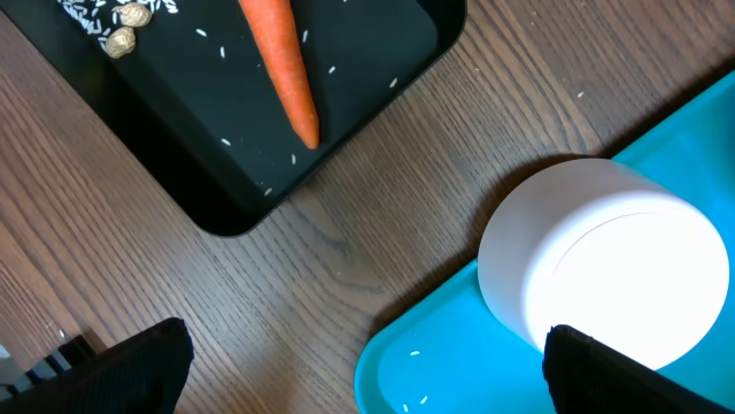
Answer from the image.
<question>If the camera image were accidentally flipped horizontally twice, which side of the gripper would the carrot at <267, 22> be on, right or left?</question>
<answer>left</answer>
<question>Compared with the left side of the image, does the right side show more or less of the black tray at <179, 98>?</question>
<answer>less</answer>
